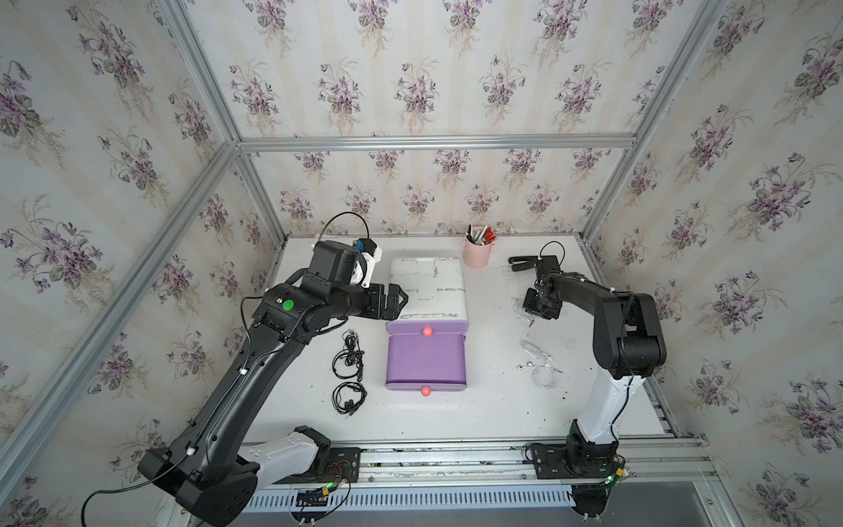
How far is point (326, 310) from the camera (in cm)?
46.5
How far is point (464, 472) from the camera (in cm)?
74.2
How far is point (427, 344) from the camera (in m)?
0.858
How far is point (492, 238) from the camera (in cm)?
105.8
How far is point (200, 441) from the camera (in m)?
0.373
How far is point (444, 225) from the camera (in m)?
1.252
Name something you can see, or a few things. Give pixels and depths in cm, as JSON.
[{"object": "aluminium mounting rail", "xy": [467, 465], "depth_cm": 75.8}, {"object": "black stapler", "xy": [517, 263], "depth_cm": 111.8}, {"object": "black earphones", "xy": [346, 397], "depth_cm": 85.1}, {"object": "white drawer cabinet", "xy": [434, 288], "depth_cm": 79.5}, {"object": "pink pen holder cup", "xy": [478, 243], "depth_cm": 104.4}]
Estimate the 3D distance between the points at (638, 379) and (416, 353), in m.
0.490
